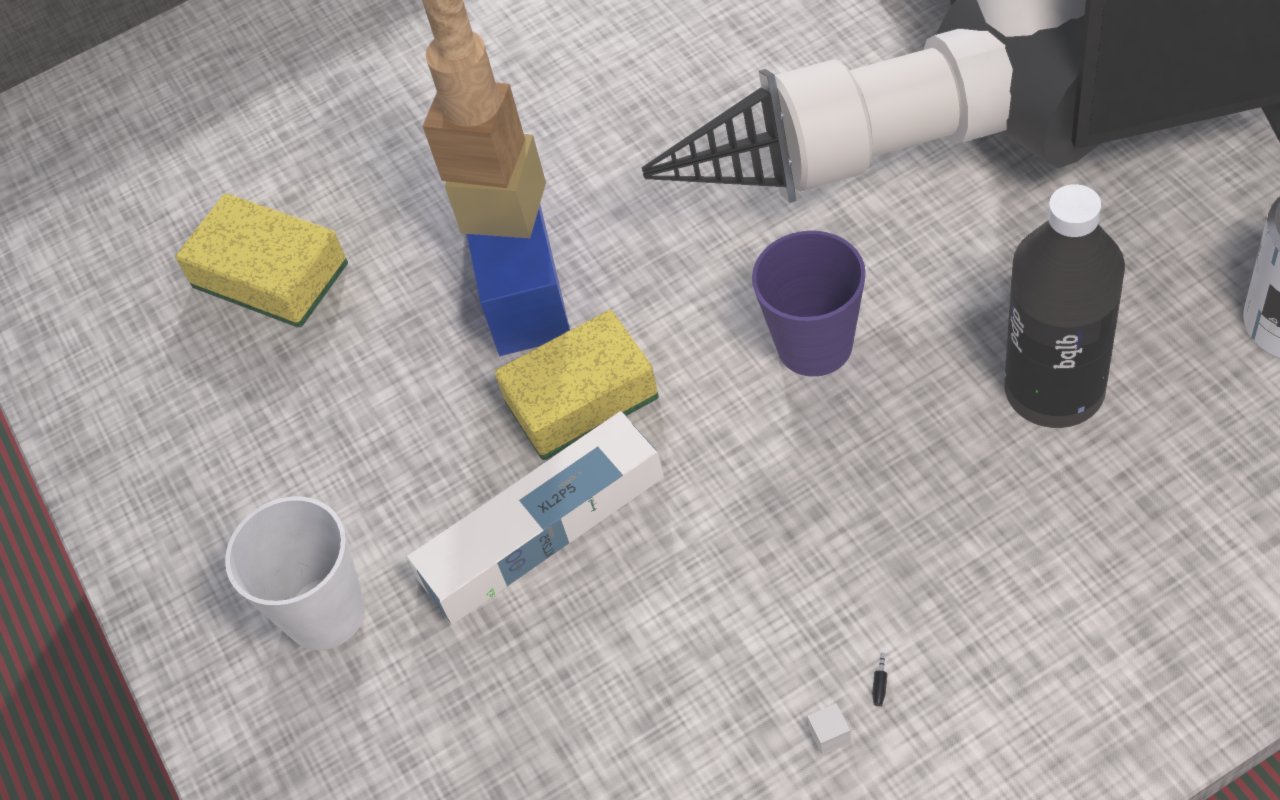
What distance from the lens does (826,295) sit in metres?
1.24

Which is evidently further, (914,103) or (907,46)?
(907,46)

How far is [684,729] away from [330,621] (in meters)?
0.24

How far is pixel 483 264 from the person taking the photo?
4.086ft

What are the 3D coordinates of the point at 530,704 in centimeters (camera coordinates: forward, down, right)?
(112.4, 19.7, -7.1)

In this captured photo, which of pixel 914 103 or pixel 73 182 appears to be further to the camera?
pixel 73 182

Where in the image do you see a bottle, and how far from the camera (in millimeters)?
[1063, 313], 1077 millimeters

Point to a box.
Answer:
(536, 517)

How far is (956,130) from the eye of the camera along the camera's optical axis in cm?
124.0

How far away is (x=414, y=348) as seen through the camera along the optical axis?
1297 millimetres

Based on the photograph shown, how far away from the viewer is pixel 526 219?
1.24 metres

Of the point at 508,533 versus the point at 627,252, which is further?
the point at 627,252

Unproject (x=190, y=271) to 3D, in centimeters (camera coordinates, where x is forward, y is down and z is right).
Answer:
(133.4, -9.8, -34.4)

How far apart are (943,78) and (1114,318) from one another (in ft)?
0.72

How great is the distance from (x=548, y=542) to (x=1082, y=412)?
37.0 cm

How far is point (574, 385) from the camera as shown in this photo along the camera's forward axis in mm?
1209

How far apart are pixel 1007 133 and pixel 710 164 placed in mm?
237

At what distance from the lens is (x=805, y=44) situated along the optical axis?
1415mm

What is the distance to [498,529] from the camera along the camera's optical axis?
1159 millimetres
